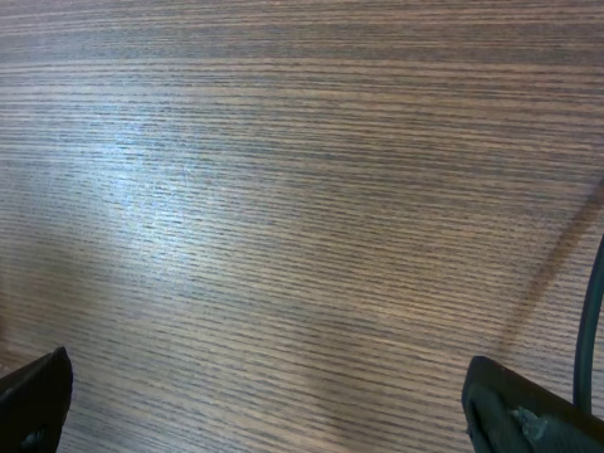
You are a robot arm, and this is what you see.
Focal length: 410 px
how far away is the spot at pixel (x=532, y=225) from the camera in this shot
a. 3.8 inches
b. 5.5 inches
b.
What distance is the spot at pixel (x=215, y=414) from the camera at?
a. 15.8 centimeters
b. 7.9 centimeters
a.
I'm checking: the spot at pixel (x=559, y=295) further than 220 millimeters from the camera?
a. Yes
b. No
b.
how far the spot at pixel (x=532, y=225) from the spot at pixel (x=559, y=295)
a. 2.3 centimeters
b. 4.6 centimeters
a.
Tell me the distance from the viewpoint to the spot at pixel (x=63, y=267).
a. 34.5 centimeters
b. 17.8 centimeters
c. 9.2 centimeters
b.
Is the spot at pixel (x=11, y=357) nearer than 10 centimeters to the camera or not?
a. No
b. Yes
a.
